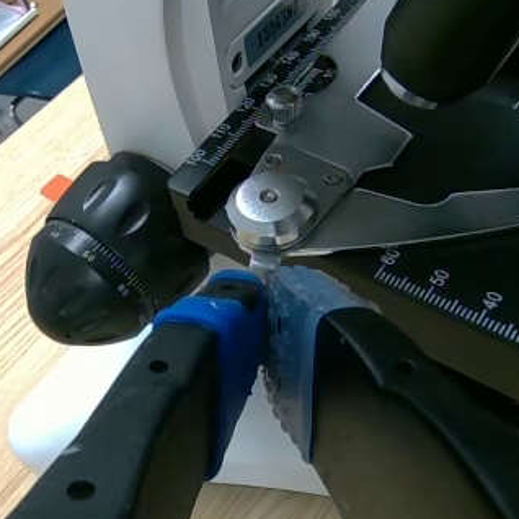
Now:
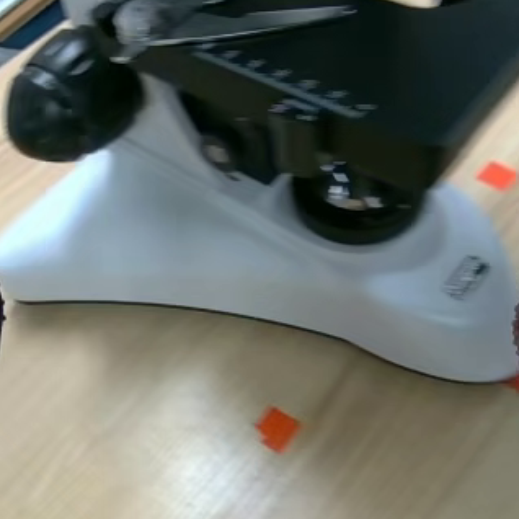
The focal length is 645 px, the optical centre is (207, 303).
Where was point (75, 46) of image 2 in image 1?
[123, 191]
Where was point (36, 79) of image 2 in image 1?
[70, 242]
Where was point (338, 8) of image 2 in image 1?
out of view
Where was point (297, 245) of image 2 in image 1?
hidden
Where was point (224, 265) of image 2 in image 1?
hidden
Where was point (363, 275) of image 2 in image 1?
out of view
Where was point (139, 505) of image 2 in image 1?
out of view
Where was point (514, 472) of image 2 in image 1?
out of view
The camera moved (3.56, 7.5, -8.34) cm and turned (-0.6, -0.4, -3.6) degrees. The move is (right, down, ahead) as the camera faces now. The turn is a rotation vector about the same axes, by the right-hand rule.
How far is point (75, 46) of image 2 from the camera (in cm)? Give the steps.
Match in image 1: (123, 191)
Lens distortion: small
With the camera's turn undone = (123, 191) rotated by (0.6, 0.4, 3.6) degrees = (135, 179)
Shift in y = 179 − 46 = 133 px
Pixels from centre = 179 − 303 = -124 px
Depth = (focal length × move down − pixels from centre × move ahead) ÷ shift = (645 × 7.5 − (-124) × (-8.34)) ÷ 133 = (4837.5 − 1034.16) ÷ 133 = 3803.34 ÷ 133 = 28.6 cm
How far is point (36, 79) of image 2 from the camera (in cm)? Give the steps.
Match in image 1: (70, 242)
Lens distortion: small
With the camera's turn undone = (70, 242) rotated by (0.6, 0.4, 3.6) degrees = (79, 227)
Shift in y = 227 − 79 = 148 px
Pixels from centre = 227 − 303 = -76 px
Depth = (focal length × move down − pixels from centre × move ahead) ÷ shift = (645 × 7.5 − (-76) × (-8.34)) ÷ 148 = (4837.5 − 633.84) ÷ 148 = 4203.66 ÷ 148 = 28.4 cm
